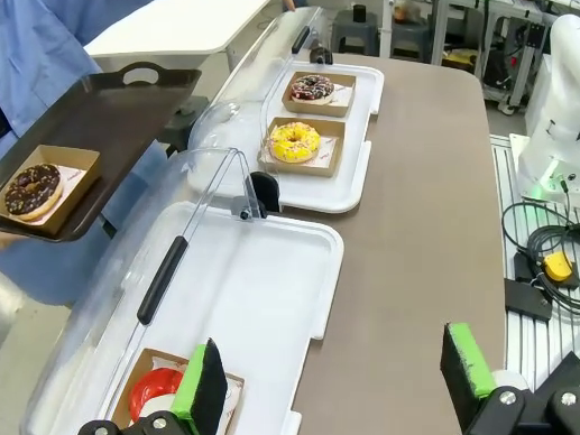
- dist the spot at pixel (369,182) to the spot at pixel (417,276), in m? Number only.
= 0.200
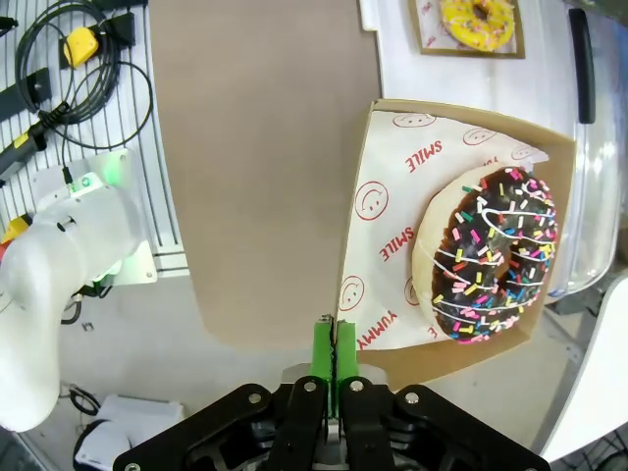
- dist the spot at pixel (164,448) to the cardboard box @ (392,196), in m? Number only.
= 0.122
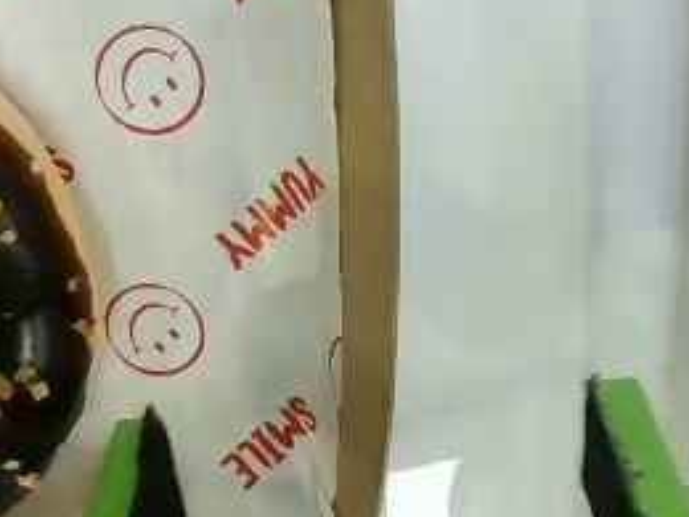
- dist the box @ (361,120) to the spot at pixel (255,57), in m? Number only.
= 0.020
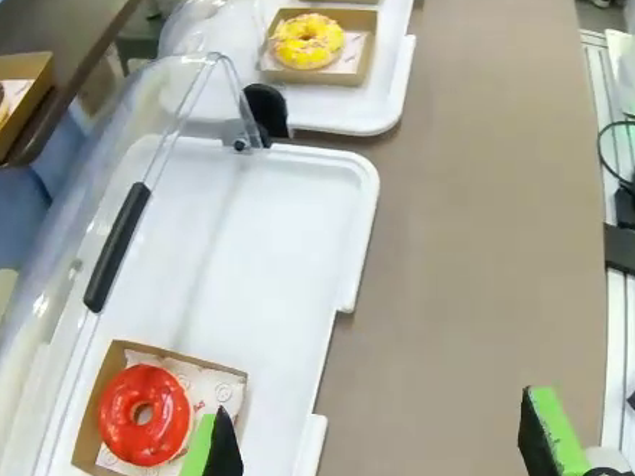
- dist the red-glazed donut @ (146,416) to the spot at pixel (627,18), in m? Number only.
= 2.478
